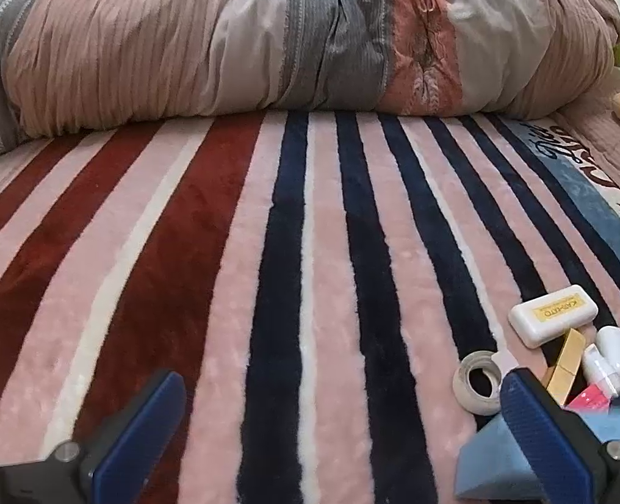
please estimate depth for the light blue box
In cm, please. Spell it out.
twelve centimetres
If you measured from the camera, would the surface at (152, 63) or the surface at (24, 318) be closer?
the surface at (24, 318)
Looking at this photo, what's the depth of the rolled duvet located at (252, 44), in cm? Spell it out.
forty-three centimetres
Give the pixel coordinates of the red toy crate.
red toy crate not visible
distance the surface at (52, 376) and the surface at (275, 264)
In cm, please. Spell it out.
nineteen centimetres
